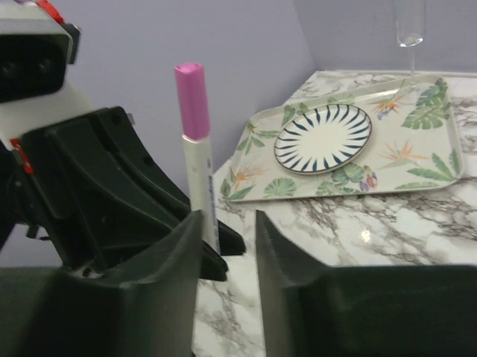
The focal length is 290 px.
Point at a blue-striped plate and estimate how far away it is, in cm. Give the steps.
Location: (329, 135)
Edges: (277, 159), (370, 118)
Size in pixels = sqrt((370 - 277)**2 + (159 - 118)**2) = 102 px
True size ~ 20.2 cm
Distance = focal length * true size / size in pixels = 290 * 20.2 / 102 = 57.4 cm
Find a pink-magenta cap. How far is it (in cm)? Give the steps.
Location: (189, 74)
Edges: (188, 63), (198, 140)
Size in pixels = sqrt((198 - 188)**2 + (140 - 63)**2) = 78 px
True size ~ 3.2 cm
Distance = focal length * true size / size in pixels = 290 * 3.2 / 78 = 11.9 cm
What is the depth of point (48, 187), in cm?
15.7
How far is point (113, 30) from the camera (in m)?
0.550
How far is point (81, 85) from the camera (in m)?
0.548
